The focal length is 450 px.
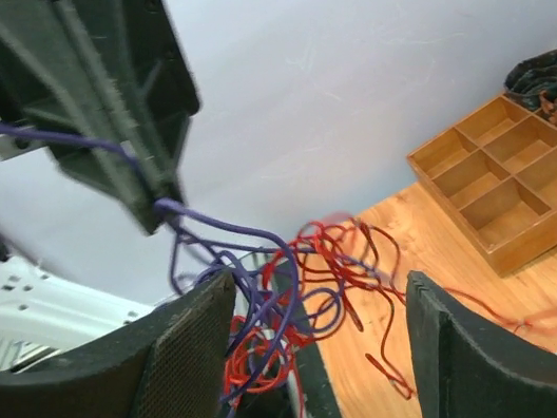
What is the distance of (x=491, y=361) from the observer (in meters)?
0.070

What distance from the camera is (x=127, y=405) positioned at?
0.076m

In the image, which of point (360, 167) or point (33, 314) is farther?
point (360, 167)

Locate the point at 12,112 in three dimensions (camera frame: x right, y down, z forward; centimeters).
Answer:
(-9.5, -3.5, 17.8)

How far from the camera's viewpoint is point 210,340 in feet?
0.397

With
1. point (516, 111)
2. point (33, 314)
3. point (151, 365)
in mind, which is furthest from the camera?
point (516, 111)

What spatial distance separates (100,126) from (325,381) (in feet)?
1.560

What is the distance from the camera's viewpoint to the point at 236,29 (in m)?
0.611

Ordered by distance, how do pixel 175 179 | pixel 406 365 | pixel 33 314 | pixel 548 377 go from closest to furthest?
pixel 548 377
pixel 175 179
pixel 33 314
pixel 406 365

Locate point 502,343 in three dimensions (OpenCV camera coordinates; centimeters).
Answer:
(4.3, 2.6, 8.1)

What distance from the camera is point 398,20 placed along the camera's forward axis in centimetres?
63.4

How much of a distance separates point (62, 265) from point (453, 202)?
23.64 inches

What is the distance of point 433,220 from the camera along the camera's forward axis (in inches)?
24.93

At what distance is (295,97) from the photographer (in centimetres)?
66.8

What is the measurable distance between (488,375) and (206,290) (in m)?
0.079

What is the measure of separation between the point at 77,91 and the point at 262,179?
59.3cm

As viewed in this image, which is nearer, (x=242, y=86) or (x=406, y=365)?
(x=406, y=365)

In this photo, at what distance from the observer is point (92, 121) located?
5.12 inches

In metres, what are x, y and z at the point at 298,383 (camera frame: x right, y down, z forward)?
(0.025, 0.212, 0.545)

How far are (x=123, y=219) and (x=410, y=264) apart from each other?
433 millimetres

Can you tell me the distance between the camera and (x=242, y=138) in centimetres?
68.7

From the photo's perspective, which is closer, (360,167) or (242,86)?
(242,86)

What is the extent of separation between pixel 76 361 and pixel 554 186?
0.607 metres
